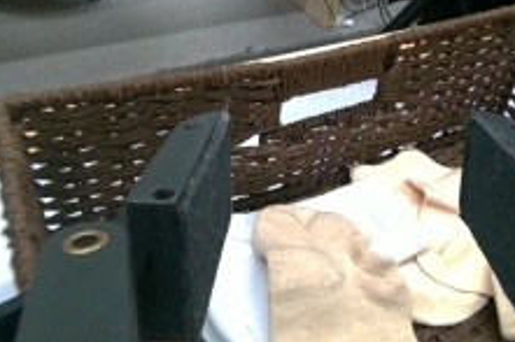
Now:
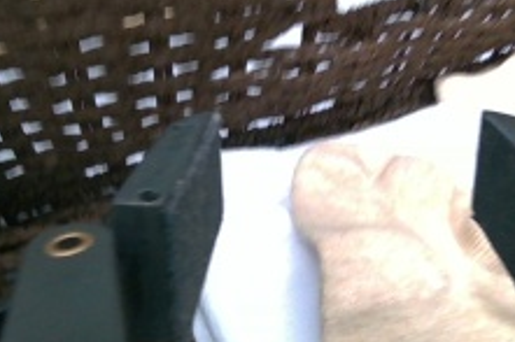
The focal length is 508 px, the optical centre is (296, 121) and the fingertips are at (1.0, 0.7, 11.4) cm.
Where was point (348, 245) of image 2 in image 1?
[283, 255]
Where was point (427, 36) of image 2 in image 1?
[340, 139]
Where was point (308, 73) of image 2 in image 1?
[263, 163]
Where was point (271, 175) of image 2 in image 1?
[240, 227]
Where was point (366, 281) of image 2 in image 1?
[293, 273]
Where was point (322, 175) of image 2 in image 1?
[271, 224]
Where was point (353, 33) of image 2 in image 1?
[291, 138]
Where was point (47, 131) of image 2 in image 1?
[105, 197]
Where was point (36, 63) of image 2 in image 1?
[106, 155]
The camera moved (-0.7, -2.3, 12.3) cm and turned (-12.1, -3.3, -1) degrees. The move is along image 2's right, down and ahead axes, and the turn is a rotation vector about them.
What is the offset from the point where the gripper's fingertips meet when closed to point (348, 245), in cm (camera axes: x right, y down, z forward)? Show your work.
In image 1: (283, 255)
Lens distortion: small
Corrected for the turn = (283, 255) rotated by (12.1, 3.3, 1) degrees = (311, 145)
Shift in y = 145 - 245 = -100 px
Pixels from centre = 145 - 121 = 24 px
Depth = (focal length * move down - pixels from centre * move ahead) / shift = (508 * (-2.3) - 24 * 12.3) / (-100) = (-1168.4 - 295.2) / (-100) = -1463.6 / (-100) = 14.6 cm
Right of the camera = (x - centre x) * depth / focal length = (348 - 296) * 14.6 / 508 = 1.5 cm
Down from the camera = (y - centre y) * depth / focal length = (245 - 121) * 14.6 / 508 = 3.6 cm
Offset = (right, down, depth) - fingertips = (1.5, 3.6, 14.6) - (1.0, 0.7, 11.4) = (0.5, 2.9, 3.2) cm
Would the fingertips close on that exact spot? no
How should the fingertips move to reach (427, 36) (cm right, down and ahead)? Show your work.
In image 1: (340, 139)
Lens distortion: small
Corrected for the turn = (340, 139) rotated by (12.1, 3.3, 1) degrees = (371, 32)
Shift in x = 371 - 427 = -56 px
Pixels from centre = 371 - 296 = 75 px
Depth = (focal length * move right - pixels from centre * move ahead) / shift = (508 * (-0.7) - 75 * 12.3) / (-56) = (-355.6 - 922.5) / (-56) = -1278.1 / (-56) = 22.8 cm
Right of the camera = (x - centre x) * depth / focal length = (427 - 296) * 22.8 / 508 = 5.9 cm
Down from the camera = (y - centre y) * depth / focal length = (36 - 121) * 22.8 / 508 = -3.8 cm
Offset = (right, down, depth) - fingertips = (5.9, -3.8, 22.8) - (1.0, 0.7, 11.4) = (4.9, -4.5, 11.4) cm
Would the fingertips close on that exact spot? no
